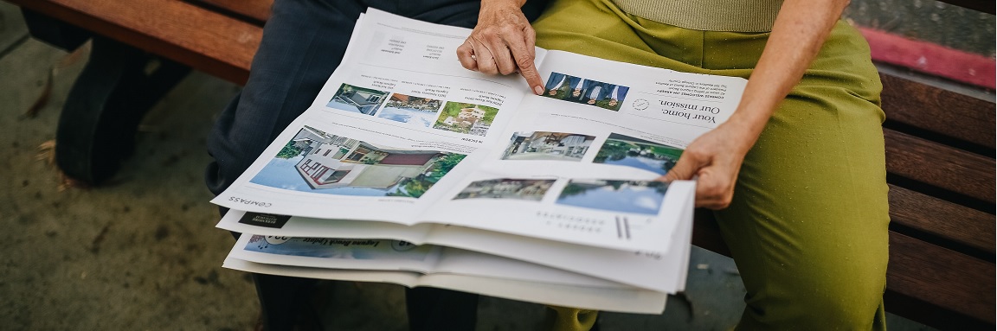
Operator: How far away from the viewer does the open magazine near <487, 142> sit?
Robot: 1.10 m.
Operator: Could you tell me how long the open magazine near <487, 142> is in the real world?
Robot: 0.55 m.
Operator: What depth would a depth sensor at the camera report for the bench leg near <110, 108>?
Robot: 1.72 m.
